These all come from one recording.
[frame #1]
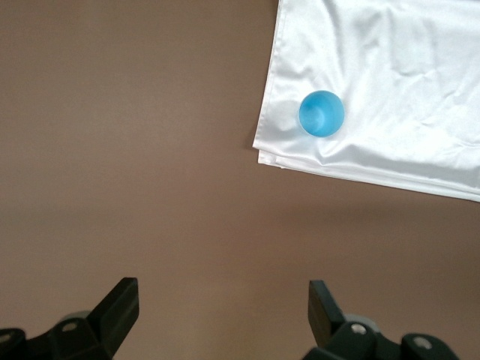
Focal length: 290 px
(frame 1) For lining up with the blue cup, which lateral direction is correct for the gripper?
Right.
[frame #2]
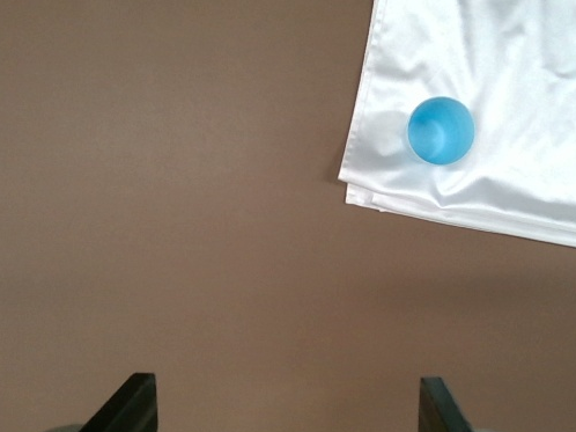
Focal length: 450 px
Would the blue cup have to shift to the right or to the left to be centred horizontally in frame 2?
Left.
